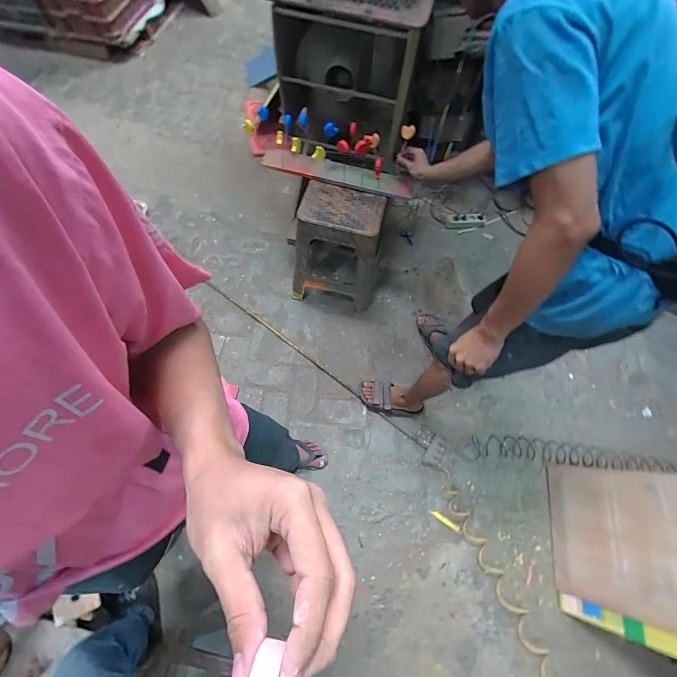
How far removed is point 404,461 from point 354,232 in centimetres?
87.9

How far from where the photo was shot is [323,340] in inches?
58.08

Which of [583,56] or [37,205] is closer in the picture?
[37,205]

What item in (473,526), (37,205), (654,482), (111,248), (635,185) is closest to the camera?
(37,205)

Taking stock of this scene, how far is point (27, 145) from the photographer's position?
0.159 m

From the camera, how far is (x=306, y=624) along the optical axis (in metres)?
0.151

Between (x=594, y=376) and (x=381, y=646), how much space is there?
1389 mm

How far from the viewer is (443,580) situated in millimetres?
1160

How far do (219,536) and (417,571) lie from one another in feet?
4.167

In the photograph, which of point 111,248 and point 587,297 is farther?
point 587,297

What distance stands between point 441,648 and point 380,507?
0.463 meters

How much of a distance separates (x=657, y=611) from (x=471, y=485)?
559mm

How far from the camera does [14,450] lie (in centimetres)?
19.9

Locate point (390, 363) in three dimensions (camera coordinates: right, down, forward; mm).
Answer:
(229, 108, 1442)

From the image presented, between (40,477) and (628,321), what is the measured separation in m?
0.794

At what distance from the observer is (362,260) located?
50.24 inches

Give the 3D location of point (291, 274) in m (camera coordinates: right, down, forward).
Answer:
(-0.223, -0.304, 1.582)

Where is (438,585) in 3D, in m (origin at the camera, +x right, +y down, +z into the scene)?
(0.350, 0.864, 1.157)

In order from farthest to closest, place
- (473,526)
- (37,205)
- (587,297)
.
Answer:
(473,526) > (587,297) > (37,205)

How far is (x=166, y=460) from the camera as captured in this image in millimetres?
424

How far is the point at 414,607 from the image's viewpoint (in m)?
1.127

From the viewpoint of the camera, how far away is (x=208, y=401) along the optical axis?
277mm

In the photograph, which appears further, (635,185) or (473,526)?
(473,526)
